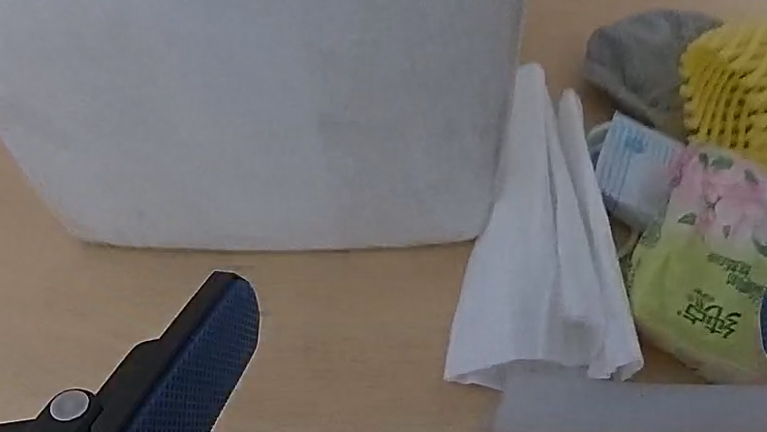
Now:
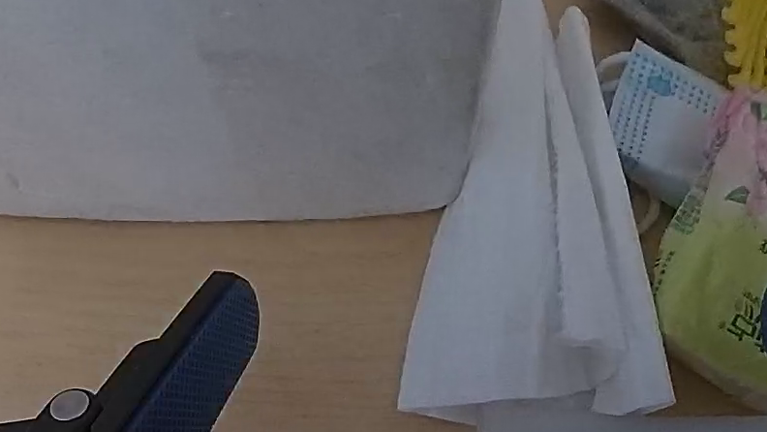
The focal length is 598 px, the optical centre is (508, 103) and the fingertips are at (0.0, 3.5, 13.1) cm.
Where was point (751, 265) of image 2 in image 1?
[700, 270]
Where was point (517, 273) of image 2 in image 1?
[528, 275]
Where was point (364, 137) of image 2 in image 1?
[422, 181]
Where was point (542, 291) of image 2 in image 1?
[547, 288]
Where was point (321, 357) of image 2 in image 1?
[386, 344]
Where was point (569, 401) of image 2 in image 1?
[570, 371]
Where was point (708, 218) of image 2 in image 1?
[666, 236]
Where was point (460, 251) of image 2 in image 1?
[488, 261]
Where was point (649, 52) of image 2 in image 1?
[626, 121]
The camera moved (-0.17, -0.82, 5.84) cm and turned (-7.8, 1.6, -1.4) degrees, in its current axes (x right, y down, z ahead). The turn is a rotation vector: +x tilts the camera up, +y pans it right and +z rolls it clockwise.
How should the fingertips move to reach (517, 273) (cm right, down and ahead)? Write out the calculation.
Match in image 1: (528, 275)
Lens distortion: small
Corrected for the turn = (528, 275) rotated by (7.8, -1.6, 1.4) degrees = (508, 190)
Disparity in y = 190 - 273 = -83 px
Pixels from centre = 190 - 103 = 87 px
Depth = (focal length · move down - pixels from centre · move ahead) / disparity = (598 · (-0.82) - 87 · 5.84) / (-83) = (-490.36 - 508.08) / (-83) = -998.44 / (-83) = 12.0 cm
Right of the camera = (x - centre x) · depth / focal length = (517 - 508) · 12.0 / 598 = 0.2 cm
Down from the camera = (y - centre y) · depth / focal length = (273 - 103) · 12.0 / 598 = 3.4 cm
Offset = (right, down, depth) - fingertips = (0.2, 3.4, 12.0) - (0.0, 3.5, 13.1) = (0.2, -0.1, -1.1) cm
Between the fingers? yes
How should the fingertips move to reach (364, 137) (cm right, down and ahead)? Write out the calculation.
Match in image 1: (422, 181)
Lens distortion: small
Corrected for the turn = (422, 181) rotated by (7.8, -1.6, 1.4) degrees = (405, 97)
Disparity in x = 405 - 364 = 41 px
Pixels from centre = 405 - 508 = -103 px
Depth = (focal length · move right - pixels from centre · move ahead) / disparity = (598 · (-0.17) - (-103) · 5.84) / 41 = (-101.66 - (-601.52)) / 41 = 499.86 / 41 = 12.2 cm
Right of the camera = (x - centre x) · depth / focal length = (364 - 508) · 12.2 / 598 = -2.9 cm
Down from the camera = (y - centre y) · depth / focal length = (137 - 103) · 12.2 / 598 = 0.7 cm
Offset = (right, down, depth) - fingertips = (-2.9, 0.7, 12.2) - (0.0, 3.5, 13.1) = (-2.9, -2.8, -0.9) cm
Between the fingers? no
